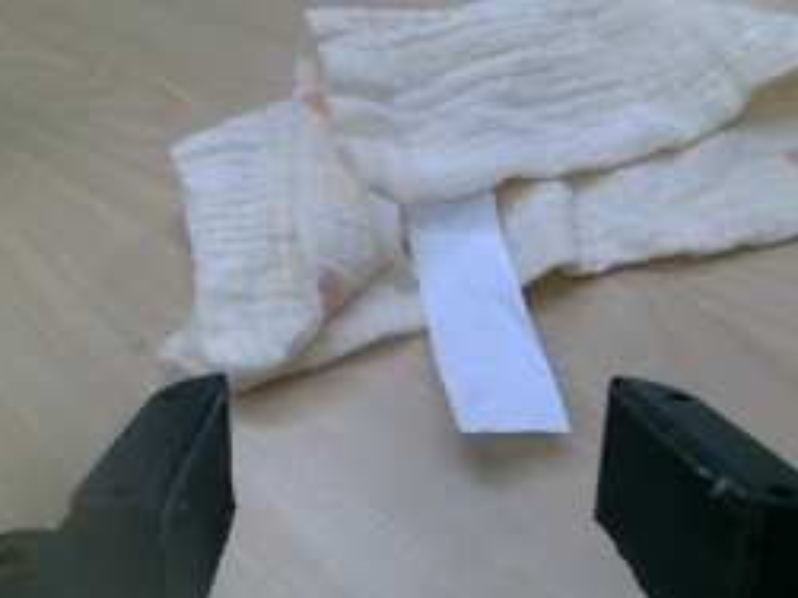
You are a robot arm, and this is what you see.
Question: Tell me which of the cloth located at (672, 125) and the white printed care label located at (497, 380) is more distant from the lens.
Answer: Of the cloth located at (672, 125) and the white printed care label located at (497, 380), the more distant from the viewpoint is the cloth.

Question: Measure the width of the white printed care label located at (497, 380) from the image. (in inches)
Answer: In reality, the white printed care label located at (497, 380) is 1.1 inches wide.

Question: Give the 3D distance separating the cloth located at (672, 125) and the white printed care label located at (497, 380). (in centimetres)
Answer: The actual distance between the cloth located at (672, 125) and the white printed care label located at (497, 380) is close to 12.8 centimetres.

